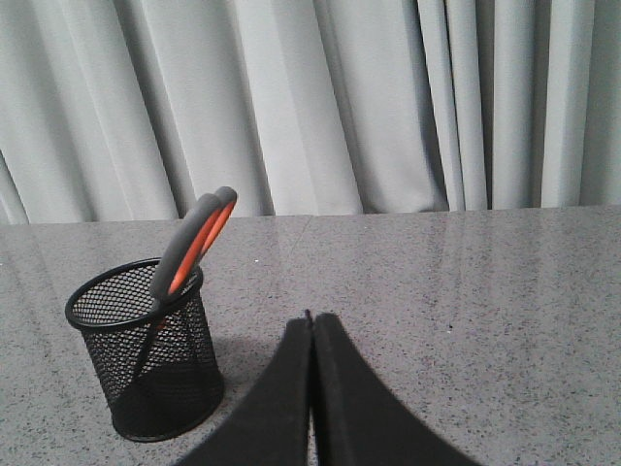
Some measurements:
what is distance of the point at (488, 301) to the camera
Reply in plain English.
Looks like 16.7 in.
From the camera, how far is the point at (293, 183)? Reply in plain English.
It's roughly 26.3 in from the lens.
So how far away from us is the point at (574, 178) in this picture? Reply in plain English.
Roughly 23.9 in.
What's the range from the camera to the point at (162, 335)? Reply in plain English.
I'd say 11.7 in.
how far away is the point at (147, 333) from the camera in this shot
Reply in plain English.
Somewhere near 11.5 in.
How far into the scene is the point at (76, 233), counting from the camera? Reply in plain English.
Close to 28.3 in.
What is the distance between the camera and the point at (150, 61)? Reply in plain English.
The point at (150, 61) sits about 26.5 in away.
